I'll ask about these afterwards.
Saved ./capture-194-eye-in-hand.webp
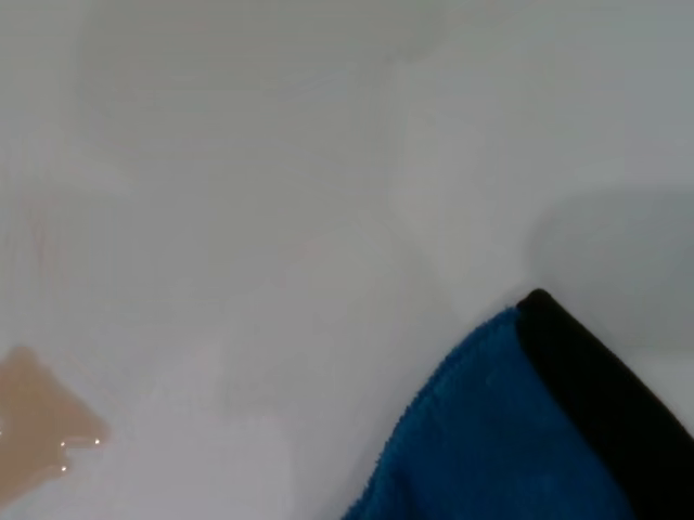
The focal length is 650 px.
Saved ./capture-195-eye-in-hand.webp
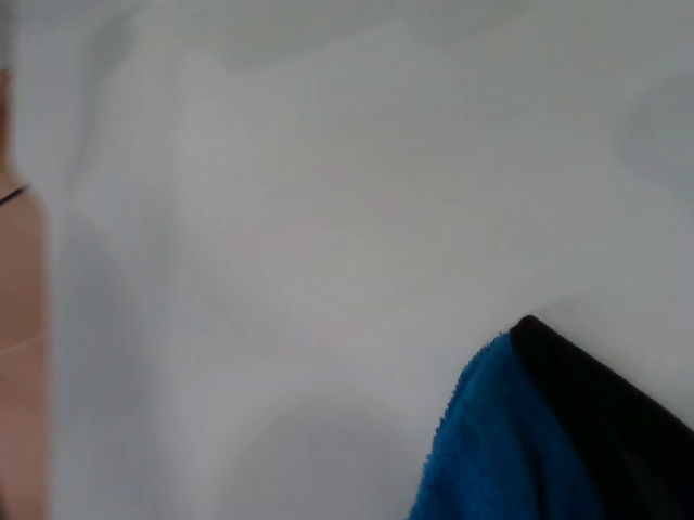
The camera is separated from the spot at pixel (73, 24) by 0.329 m.
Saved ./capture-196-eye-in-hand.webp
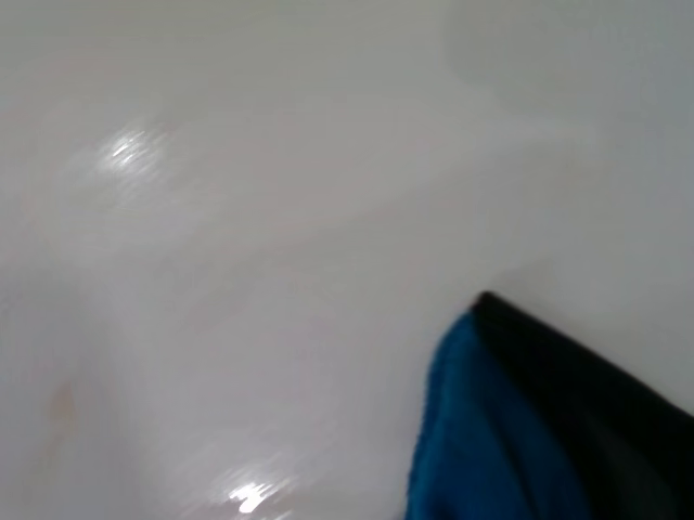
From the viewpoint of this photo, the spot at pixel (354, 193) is 0.245 m away.
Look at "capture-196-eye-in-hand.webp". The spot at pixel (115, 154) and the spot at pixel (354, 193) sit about 0.095 m from each other.
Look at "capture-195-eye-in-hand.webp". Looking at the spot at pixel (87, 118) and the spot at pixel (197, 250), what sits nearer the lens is the spot at pixel (197, 250).
